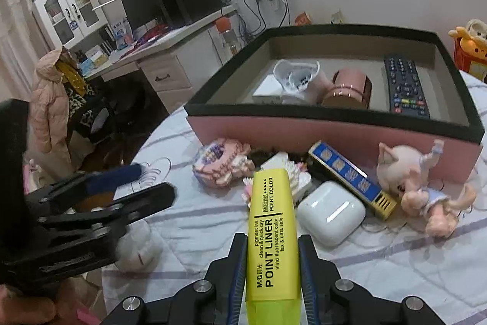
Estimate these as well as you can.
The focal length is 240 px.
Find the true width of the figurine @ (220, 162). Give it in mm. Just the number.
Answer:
57
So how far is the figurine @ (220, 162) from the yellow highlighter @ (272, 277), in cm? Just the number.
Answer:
13.1
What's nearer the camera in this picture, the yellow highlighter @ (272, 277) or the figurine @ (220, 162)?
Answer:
yellow highlighter
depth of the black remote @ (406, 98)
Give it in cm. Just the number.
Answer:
21.4
